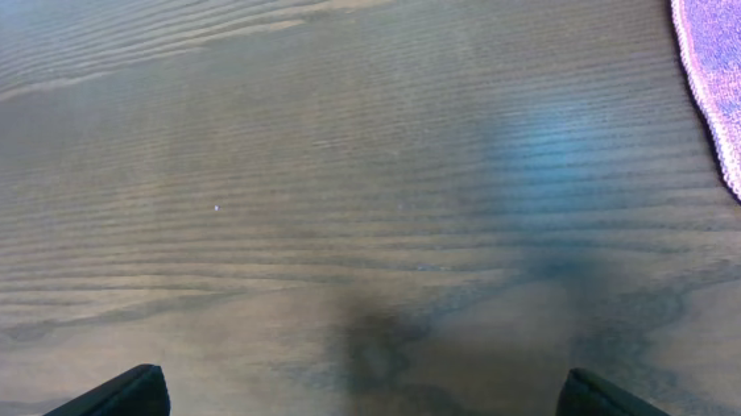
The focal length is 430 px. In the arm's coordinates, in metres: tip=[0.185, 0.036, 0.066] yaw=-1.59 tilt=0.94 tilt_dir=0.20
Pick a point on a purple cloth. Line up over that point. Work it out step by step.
Purple cloth: at (725, 26)
Where the gripper would land: (410, 411)
Error right in the image ≈ 0.147 m
Error up in the image ≈ 0.155 m
Image right, in the arm's axes = (cos(yaw), sin(yaw)) = (cos(-1.59), sin(-1.59)) = (-0.019, -1.000)
Image up, in the arm's axes = (-sin(yaw), cos(yaw)) = (1.000, -0.019)
Move = error right × image right + error up × image up = 0.147 × (-0.019, -1.000) + 0.155 × (1.000, -0.019) = (0.152, -0.150) m
Goal = tip + move = (0.185, 0.036) + (0.152, -0.150) = (0.337, -0.114) m
Length of the move = √(0.152² + (-0.150)²) = 0.214 m
Lined up before moving (within 0.02 m)? 0.214 ≥ 0.02, so no
